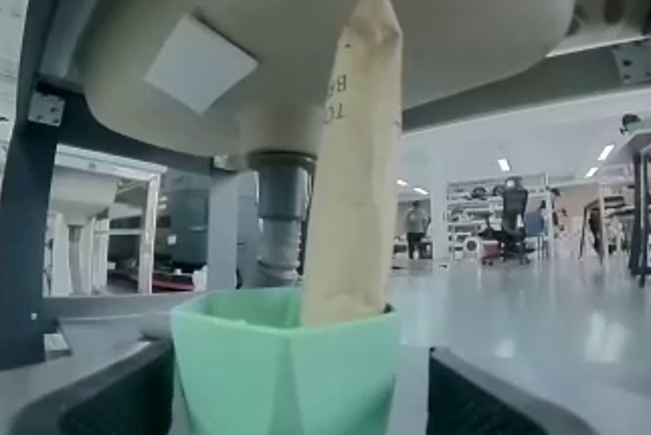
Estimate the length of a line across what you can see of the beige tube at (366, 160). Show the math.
Real span ≈ 2.6 cm
Edge pixels: (318, 155), (396, 163)
Span in pixels = √((396 − 318)² + (163 − 155)²) = 78 px
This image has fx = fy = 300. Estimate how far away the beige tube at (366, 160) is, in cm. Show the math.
Depth = focal length × real span / span in pixels = 300 × 2.6 / 78 = 10.0 cm
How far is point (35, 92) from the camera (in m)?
0.325
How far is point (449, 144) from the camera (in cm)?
558.9
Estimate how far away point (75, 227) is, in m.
0.844
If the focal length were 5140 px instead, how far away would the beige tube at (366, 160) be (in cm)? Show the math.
Depth = focal length × real span / span in pixels = 5140 × 2.6 / 78 = 171.3 cm
